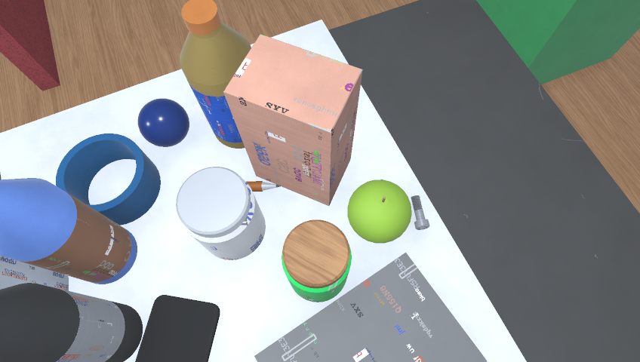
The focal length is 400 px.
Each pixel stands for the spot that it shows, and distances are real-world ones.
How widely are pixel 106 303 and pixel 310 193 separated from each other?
0.223 metres

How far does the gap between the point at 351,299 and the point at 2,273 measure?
0.306 meters

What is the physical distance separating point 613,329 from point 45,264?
0.537 m

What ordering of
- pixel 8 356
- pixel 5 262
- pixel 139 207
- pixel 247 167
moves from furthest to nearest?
pixel 247 167, pixel 139 207, pixel 5 262, pixel 8 356

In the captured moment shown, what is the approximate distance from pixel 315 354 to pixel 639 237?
0.377 metres

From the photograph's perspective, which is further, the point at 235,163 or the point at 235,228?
the point at 235,163

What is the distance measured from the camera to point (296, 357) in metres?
0.376

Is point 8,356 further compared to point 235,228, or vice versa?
point 235,228

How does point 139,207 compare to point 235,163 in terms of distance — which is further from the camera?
point 235,163

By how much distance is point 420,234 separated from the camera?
44.6cm

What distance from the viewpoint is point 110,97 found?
52.2 centimetres

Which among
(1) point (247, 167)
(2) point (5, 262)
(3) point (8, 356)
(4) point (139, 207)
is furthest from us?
(1) point (247, 167)

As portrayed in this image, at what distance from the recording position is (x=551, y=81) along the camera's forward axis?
1.474 meters

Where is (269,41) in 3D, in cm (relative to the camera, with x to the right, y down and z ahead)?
(-4.2, -11.9, 34.0)

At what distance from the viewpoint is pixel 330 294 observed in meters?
0.377

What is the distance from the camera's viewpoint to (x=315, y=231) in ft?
1.139

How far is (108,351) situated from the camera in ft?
1.157

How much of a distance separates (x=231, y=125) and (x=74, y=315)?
231 millimetres

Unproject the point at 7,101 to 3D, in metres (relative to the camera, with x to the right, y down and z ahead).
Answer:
(-1.140, -0.290, 1.466)

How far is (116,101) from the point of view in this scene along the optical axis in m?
0.520

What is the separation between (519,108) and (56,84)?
1577 millimetres

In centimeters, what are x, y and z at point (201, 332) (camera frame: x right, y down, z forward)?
(-11.8, 15.1, 40.1)

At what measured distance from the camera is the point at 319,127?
1.008 ft
